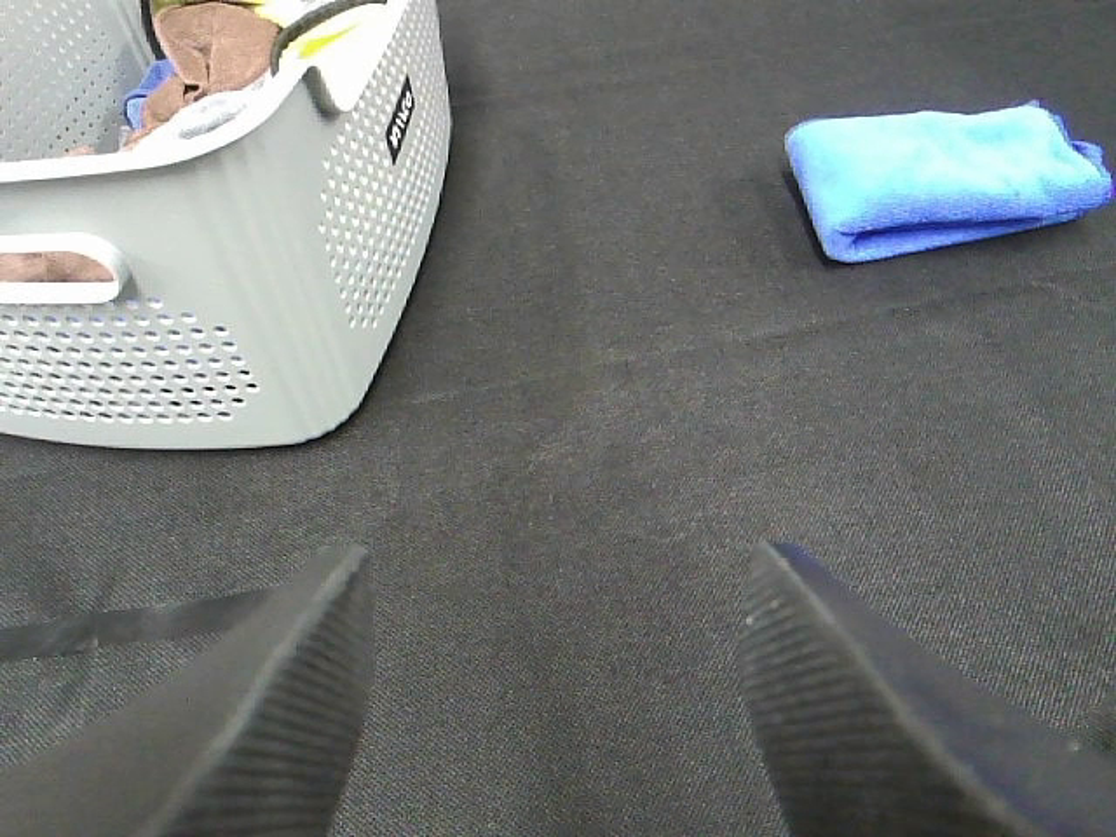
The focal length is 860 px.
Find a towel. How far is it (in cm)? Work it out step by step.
Position in the image: (897, 183)
Endpoints: (805, 196), (1099, 147)
Size in pixels = sqrt((1099 - 805)**2 + (196 - 147)**2) = 298 px
Actual size ~ 18.4 cm
Distance from the camera = focal length * actual size / size in pixels = 860 * 18.4 / 298 = 53.1 cm
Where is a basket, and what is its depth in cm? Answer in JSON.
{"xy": [262, 248], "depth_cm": 36.1}
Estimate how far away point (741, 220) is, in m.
0.561
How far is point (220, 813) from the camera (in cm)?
6.9
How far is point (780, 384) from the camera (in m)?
0.468
